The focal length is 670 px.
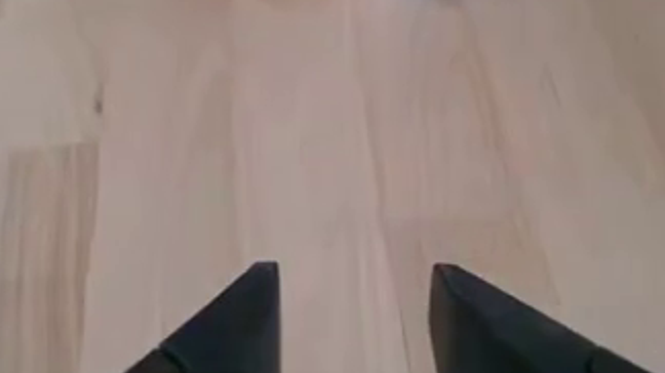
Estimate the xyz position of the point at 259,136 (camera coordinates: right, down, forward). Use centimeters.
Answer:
(-2.5, -1.7, 23.0)

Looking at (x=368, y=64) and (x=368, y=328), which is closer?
(x=368, y=328)

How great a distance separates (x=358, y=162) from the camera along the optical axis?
0.224 metres

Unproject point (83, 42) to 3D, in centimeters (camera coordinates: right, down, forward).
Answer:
(-9.7, -5.6, 25.4)

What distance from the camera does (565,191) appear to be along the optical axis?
21.7 centimetres

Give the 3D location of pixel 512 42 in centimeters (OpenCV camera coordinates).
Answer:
(6.6, -5.4, 25.0)

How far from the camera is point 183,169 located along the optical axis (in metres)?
0.223

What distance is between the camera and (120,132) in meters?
0.231

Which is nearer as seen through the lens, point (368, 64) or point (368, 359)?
point (368, 359)

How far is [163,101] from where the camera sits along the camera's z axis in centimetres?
23.8

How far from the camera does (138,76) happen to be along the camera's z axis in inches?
9.61

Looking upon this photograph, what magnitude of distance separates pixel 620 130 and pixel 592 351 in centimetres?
17.1

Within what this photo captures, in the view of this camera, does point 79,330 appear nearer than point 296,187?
Yes

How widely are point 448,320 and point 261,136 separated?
0.143 m

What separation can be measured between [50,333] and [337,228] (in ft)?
0.303

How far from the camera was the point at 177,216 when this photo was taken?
0.701ft

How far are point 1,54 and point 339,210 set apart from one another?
148 mm

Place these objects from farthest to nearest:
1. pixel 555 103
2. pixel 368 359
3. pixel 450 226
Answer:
pixel 555 103, pixel 450 226, pixel 368 359

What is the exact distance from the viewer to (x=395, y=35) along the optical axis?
252mm

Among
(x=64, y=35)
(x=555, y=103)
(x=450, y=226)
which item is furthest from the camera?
(x=64, y=35)

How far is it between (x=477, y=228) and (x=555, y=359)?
13.9cm

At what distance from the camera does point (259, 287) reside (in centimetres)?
9.5
